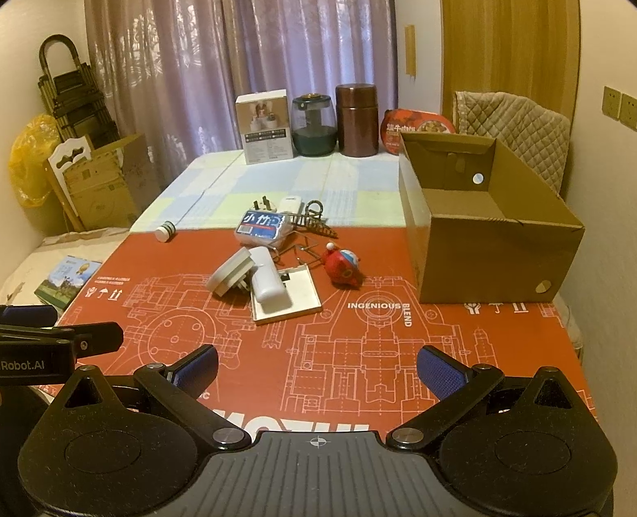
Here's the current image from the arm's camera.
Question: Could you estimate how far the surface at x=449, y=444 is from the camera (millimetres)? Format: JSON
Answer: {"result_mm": 50}

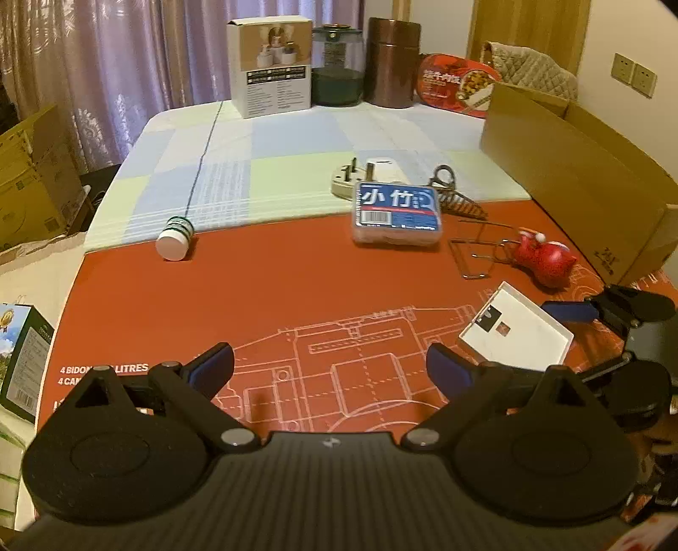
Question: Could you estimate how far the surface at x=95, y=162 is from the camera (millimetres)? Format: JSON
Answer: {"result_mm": 1237}

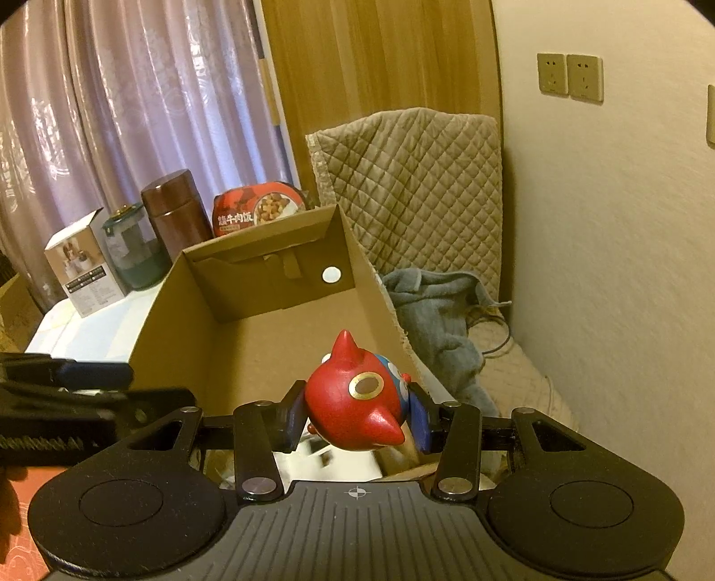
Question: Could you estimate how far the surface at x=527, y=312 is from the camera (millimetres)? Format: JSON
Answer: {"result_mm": 834}

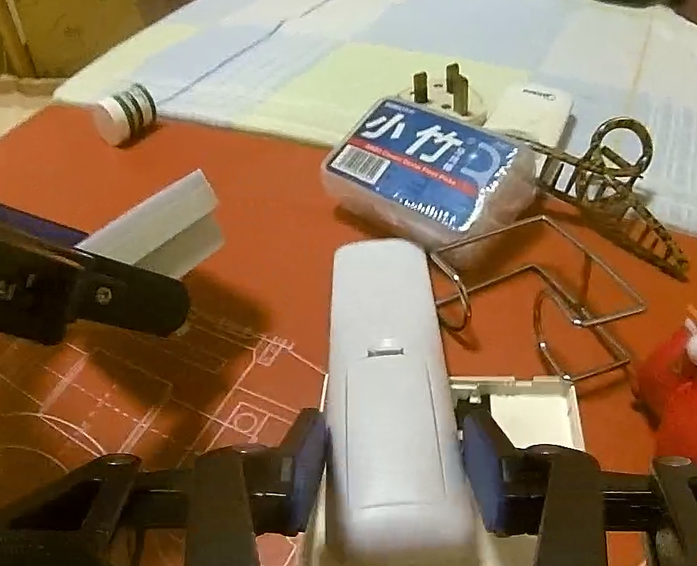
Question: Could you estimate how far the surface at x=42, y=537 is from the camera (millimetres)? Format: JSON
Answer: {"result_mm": 63}

